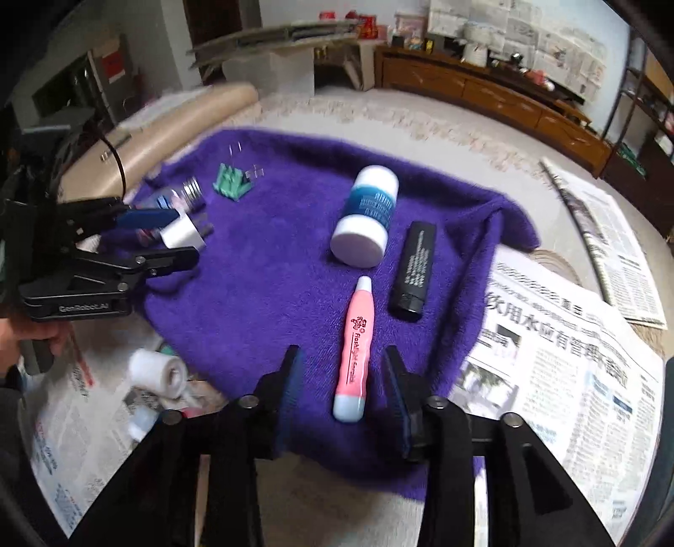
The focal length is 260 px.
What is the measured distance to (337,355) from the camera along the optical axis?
0.492 ft

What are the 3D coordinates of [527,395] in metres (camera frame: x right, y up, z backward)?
(0.124, -0.072, -0.130)

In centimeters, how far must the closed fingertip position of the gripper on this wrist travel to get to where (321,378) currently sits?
2.5

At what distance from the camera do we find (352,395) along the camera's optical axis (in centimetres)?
12.6

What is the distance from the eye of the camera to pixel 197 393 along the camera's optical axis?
14.1 centimetres

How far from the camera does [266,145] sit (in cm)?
25.1

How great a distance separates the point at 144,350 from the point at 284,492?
5.00 inches

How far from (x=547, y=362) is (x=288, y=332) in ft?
0.61

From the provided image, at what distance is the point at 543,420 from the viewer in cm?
11.9

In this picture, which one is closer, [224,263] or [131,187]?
[224,263]

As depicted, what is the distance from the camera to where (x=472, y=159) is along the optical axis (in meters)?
0.27

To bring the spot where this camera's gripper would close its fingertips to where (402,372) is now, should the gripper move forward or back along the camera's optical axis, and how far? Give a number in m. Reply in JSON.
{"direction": "back", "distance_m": 0.033}

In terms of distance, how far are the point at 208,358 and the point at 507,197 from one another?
0.23 m

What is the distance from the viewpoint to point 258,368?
146mm

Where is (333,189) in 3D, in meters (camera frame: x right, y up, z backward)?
(-0.008, 0.090, -0.228)

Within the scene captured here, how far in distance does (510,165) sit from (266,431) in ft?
1.26

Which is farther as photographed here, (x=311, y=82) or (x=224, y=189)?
(x=311, y=82)

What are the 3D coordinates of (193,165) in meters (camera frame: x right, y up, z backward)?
(-0.179, 0.147, -0.250)

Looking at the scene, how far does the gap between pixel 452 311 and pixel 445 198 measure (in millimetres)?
102

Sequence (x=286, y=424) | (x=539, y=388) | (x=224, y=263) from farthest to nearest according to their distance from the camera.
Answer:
(x=224, y=263), (x=539, y=388), (x=286, y=424)

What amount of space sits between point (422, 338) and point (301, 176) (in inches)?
7.47

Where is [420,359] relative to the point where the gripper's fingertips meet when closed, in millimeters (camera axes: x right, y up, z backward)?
(46, -7, -16)

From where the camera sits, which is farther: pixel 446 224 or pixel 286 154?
pixel 286 154

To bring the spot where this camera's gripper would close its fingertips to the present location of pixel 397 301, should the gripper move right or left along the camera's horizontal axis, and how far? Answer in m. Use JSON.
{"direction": "right", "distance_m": 0.032}

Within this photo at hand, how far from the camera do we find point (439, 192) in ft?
0.64

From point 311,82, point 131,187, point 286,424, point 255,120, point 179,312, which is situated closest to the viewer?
point 286,424

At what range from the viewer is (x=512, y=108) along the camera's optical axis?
1145 mm
